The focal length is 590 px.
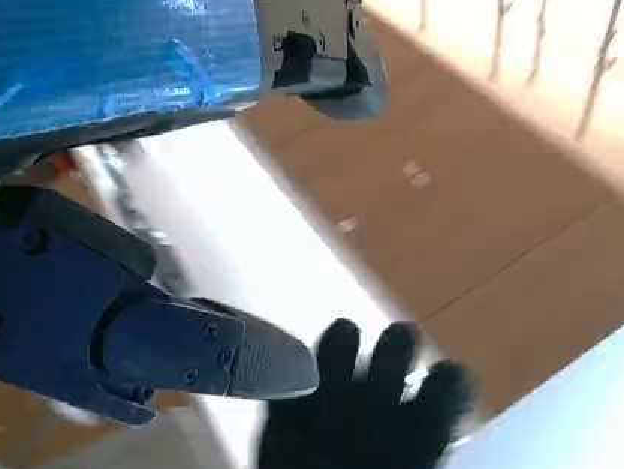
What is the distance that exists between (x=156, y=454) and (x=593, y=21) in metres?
2.486

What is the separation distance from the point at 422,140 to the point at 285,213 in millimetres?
671

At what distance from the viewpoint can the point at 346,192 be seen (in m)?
2.300

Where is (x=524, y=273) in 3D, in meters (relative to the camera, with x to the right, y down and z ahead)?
(0.679, 0.122, 1.942)

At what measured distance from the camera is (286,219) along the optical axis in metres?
2.581

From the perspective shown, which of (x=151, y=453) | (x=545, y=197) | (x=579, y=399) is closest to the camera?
(x=579, y=399)

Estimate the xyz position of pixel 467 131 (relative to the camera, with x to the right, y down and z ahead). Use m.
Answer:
(0.608, -0.407, 2.333)

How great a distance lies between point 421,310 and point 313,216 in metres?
0.563

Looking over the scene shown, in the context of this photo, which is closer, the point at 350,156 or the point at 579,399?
the point at 579,399

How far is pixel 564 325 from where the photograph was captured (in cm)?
181.8

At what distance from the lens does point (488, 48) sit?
3120 millimetres

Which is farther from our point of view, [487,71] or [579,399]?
[487,71]

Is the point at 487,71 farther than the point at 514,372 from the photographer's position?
Yes

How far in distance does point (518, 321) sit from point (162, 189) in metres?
1.783

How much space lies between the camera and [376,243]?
214.1 cm

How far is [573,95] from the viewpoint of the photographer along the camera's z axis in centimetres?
275.1

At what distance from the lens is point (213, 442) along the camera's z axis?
165.3 centimetres

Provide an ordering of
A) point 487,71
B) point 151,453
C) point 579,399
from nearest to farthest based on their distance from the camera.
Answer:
point 579,399 < point 151,453 < point 487,71

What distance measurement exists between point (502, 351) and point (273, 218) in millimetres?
1160

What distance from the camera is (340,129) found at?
2.506 m

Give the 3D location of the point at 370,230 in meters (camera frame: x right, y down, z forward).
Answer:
(0.211, -0.019, 2.179)

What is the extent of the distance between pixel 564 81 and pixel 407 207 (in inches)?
47.36

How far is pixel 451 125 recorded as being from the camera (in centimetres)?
236.6
